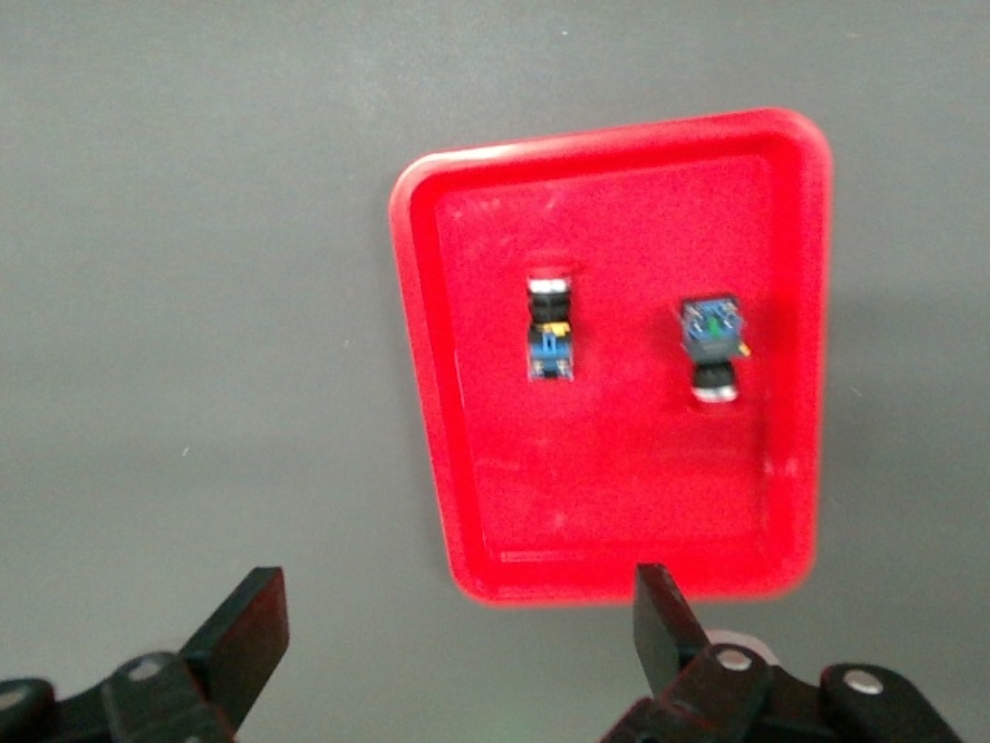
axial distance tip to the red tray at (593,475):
28.9 cm
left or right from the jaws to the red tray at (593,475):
Right
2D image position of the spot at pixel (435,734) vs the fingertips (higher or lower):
Lower
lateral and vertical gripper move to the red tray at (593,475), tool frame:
8.1 cm to the right / 3.7 cm down
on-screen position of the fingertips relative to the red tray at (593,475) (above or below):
Below
